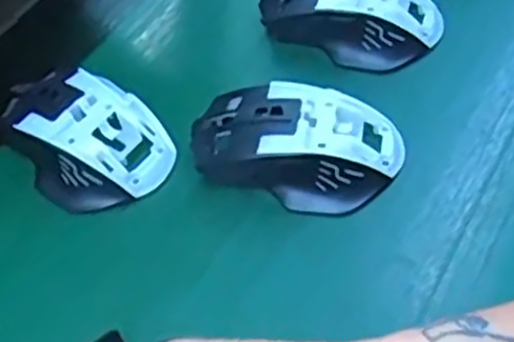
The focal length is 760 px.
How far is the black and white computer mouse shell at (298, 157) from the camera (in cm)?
41.7
